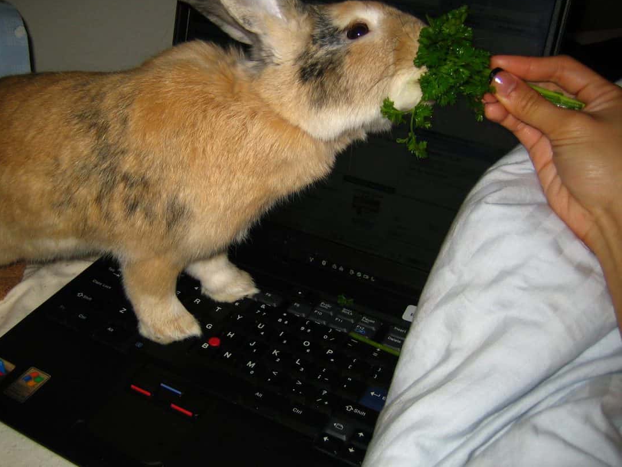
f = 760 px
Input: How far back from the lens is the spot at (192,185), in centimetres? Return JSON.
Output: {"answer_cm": 46.6}
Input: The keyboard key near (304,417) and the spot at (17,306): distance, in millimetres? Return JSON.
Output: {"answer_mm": 234}
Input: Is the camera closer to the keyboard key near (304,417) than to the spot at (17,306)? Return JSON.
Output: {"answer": true}
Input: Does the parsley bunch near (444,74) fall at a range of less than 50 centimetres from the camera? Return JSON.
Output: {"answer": true}
